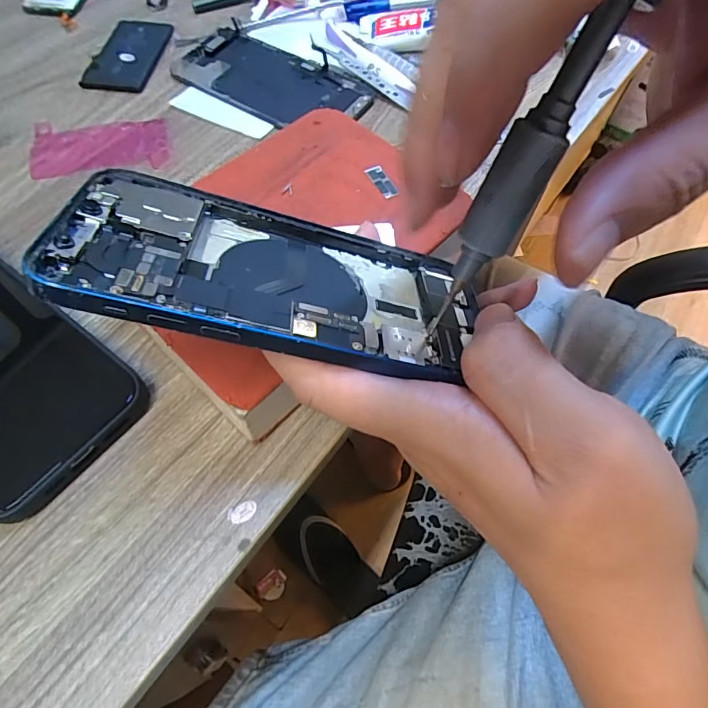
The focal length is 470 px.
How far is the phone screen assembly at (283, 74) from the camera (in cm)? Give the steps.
Edge pixels: (178, 59), (367, 112)
True span parallel to the image plane: about 14.2 cm
Apparent span = sqrt((367 - 178)^2 + (112 - 59)^2) = 196 px
Depth = focal length * true span / apparent span = 470 * 14.2 / 196 = 34.1 cm
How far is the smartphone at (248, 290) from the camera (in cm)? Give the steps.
Edge pixels: (44, 229), (472, 320)
True span parallel to the image plane: about 15.1 cm
Apparent span = sqrt((472 - 44)^2 + (320 - 229)^2) = 438 px
Depth = focal length * true span / apparent span = 470 * 15.1 / 438 = 16.2 cm
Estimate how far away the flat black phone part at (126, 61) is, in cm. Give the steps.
Edge pixels: (79, 85), (172, 26)
True span parallel to the image plane: about 8.5 cm
Apparent span = sqrt((172 - 79)^2 + (85 - 26)^2) = 110 px
Depth = focal length * true span / apparent span = 470 * 8.5 / 110 = 36.3 cm
